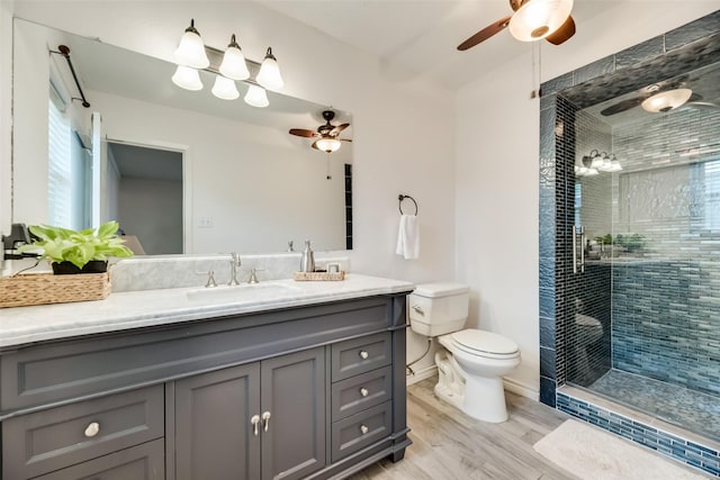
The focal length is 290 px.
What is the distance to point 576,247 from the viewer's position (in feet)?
7.07

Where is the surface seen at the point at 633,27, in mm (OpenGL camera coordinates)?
(1537, 1193, -1653)

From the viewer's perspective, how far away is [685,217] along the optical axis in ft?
7.02

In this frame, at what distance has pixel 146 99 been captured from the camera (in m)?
1.42

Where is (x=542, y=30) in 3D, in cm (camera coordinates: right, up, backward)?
(79, 91, -128)

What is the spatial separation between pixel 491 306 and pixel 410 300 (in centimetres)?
70

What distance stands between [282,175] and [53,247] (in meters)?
1.07

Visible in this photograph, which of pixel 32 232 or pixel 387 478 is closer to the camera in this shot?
pixel 32 232

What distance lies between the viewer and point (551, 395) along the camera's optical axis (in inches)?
78.3

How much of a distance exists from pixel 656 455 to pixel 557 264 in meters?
1.09

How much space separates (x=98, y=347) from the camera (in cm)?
84

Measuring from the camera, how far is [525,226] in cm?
216

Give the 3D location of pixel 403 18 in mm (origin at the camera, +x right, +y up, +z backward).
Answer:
(265, 1354, -1801)

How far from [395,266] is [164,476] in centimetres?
168

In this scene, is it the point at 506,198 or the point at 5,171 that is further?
the point at 506,198

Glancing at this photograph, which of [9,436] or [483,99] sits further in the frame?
[483,99]

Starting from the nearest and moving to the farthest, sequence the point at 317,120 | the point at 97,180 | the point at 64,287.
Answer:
the point at 64,287
the point at 97,180
the point at 317,120

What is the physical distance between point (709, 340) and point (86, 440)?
3441 millimetres

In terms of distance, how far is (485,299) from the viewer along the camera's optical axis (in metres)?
2.41

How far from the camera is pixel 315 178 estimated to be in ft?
6.35

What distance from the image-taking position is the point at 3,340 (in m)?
0.72

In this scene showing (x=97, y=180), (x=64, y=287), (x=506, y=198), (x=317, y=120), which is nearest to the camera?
(x=64, y=287)

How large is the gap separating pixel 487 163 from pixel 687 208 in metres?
1.42
